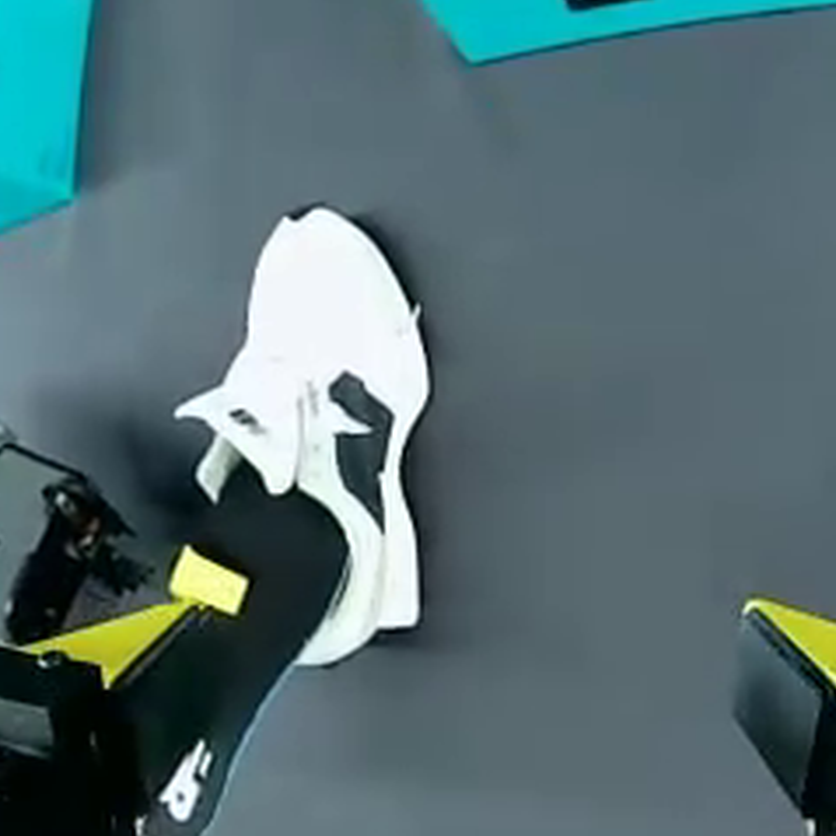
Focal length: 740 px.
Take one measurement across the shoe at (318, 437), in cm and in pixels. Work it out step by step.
True span ≈ 25.9 cm
Edges: (264, 250), (376, 633)
Span in pixels = √((376 − 264)² + (633 − 250)²) = 399 px
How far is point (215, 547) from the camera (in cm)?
40.2
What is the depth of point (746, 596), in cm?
40.7
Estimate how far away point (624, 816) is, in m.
0.415
